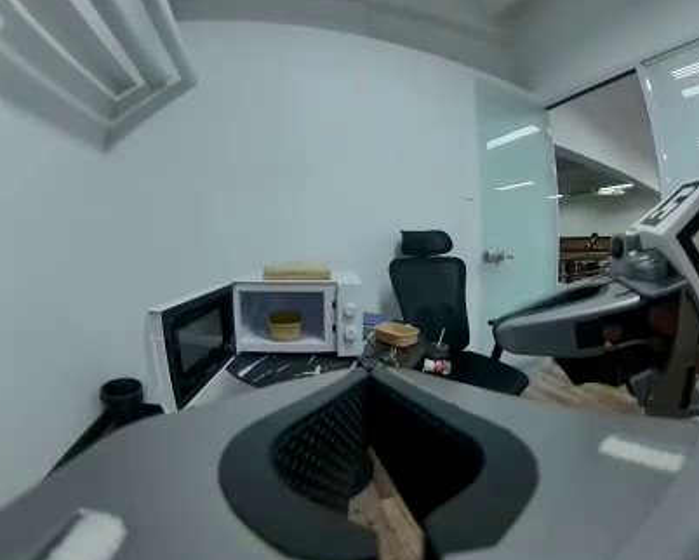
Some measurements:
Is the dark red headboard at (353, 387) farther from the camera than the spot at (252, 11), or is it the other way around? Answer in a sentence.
I'd need a view that shows the dark red headboard, and this one doesn't.
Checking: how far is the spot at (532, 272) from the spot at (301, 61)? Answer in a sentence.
The distance from the spot at (532, 272) to the spot at (301, 61) is 228 cm.
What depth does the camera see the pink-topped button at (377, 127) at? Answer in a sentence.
The camera can't see the pink-topped button from here.
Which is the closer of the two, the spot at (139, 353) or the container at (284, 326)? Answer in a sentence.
Between the spot at (139, 353) and the container at (284, 326), the one more in the foreground is the container at (284, 326).
